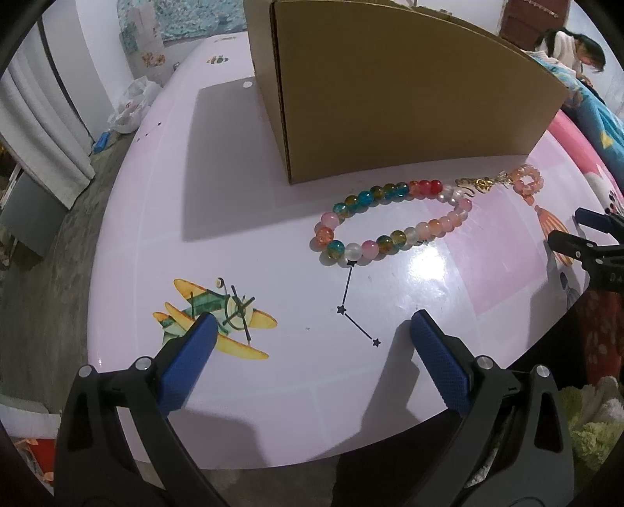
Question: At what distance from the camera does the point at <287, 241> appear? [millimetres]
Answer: 140

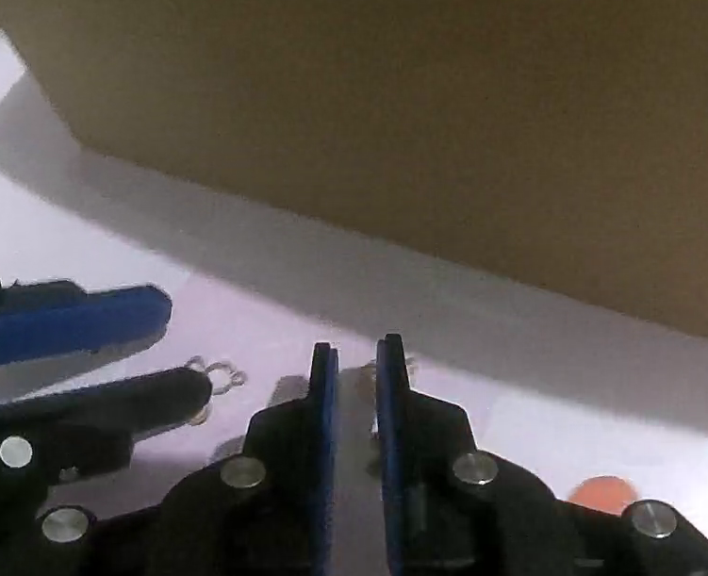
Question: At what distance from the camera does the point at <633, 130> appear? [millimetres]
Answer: 81

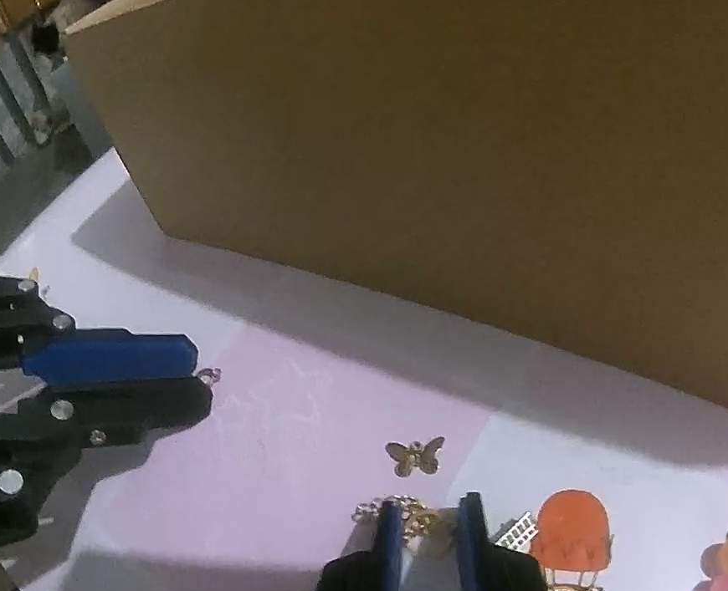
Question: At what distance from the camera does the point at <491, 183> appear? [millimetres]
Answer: 116

